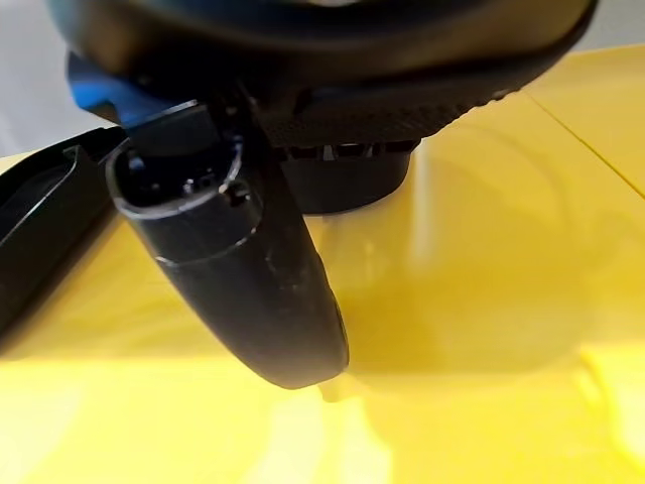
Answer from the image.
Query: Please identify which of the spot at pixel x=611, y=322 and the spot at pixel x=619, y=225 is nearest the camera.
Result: The spot at pixel x=611, y=322
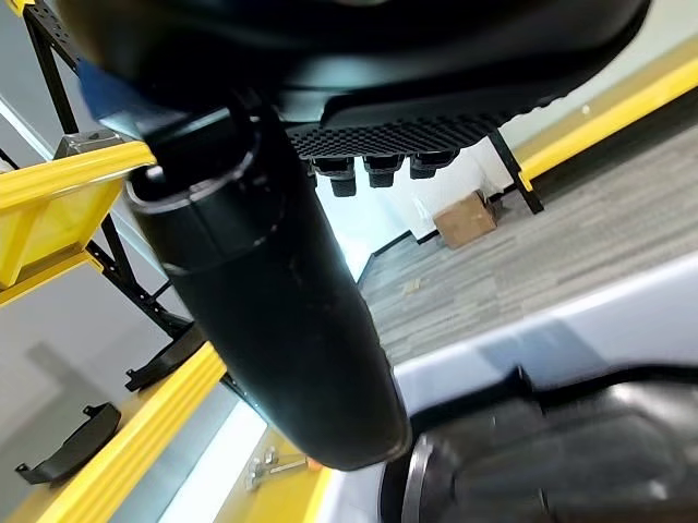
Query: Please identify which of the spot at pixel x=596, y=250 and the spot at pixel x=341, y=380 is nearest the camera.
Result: The spot at pixel x=341, y=380
